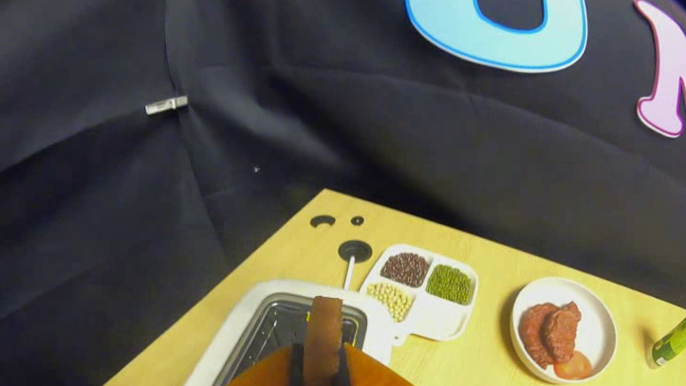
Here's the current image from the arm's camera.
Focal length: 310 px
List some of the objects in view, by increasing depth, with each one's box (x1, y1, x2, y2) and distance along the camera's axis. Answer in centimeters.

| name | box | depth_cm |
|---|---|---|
| brown meat piece | [542, 302, 582, 364] | 31.2 |
| brown meat piece | [519, 303, 559, 368] | 34.8 |
| white divided plate | [360, 244, 479, 346] | 37.9 |

